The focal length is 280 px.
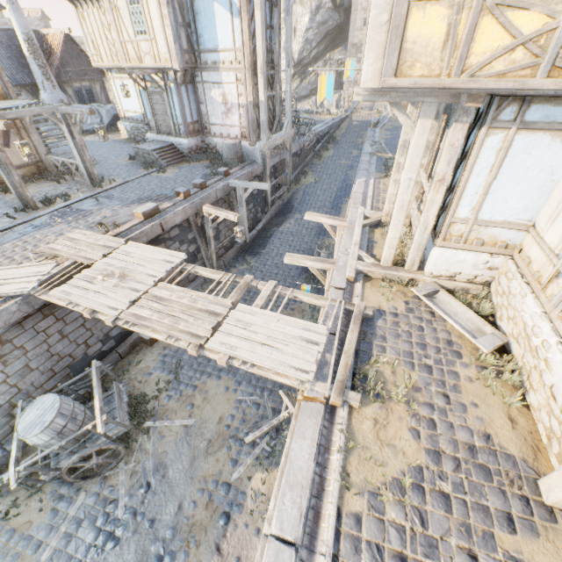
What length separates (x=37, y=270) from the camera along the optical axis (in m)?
7.20

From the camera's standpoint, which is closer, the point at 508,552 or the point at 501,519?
the point at 508,552

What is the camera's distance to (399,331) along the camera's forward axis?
575 centimetres

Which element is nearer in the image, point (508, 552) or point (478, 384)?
point (508, 552)

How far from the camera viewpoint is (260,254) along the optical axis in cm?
1398

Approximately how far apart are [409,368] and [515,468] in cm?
181

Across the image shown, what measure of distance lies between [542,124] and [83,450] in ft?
34.9

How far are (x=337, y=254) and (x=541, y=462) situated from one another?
561 centimetres

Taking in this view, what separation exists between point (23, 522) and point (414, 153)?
1115cm

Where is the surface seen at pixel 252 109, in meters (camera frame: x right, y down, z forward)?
(-1.34, -8.09, 13.24)

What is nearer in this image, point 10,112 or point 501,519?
point 501,519

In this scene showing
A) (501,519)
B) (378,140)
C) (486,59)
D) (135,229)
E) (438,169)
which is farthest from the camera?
(378,140)

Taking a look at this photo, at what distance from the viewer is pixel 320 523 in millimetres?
3406

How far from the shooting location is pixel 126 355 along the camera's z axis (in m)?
9.28

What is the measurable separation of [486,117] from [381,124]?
799 inches

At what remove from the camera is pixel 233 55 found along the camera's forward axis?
12.5 metres

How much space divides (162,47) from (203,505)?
672 inches

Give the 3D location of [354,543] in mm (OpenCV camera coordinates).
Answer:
(857, 3063, 3283)

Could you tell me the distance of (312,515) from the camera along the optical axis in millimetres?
3459

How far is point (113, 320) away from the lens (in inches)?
230

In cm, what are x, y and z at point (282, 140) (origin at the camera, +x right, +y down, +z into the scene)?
(7, -765, 1534)

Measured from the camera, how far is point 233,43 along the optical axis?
39.9 ft

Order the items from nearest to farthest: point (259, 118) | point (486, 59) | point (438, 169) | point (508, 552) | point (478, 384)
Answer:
point (508, 552) → point (486, 59) → point (478, 384) → point (438, 169) → point (259, 118)
